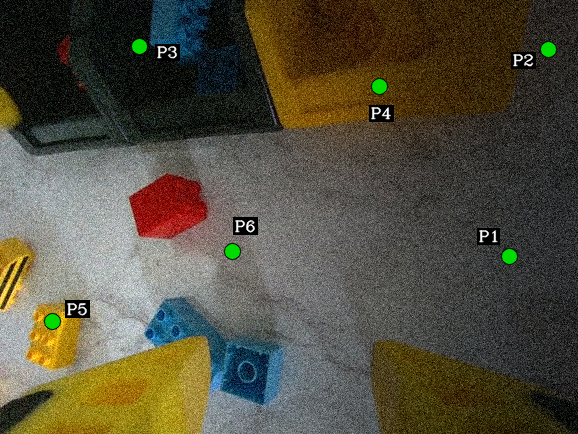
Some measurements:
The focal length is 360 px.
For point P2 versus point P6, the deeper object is point P6.
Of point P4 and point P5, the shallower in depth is point P4.
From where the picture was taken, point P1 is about 0.188 metres away.
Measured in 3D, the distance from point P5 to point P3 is 0.226 metres.
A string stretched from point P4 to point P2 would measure 0.096 metres.
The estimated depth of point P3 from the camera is 0.254 metres.
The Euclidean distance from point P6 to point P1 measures 0.171 metres.
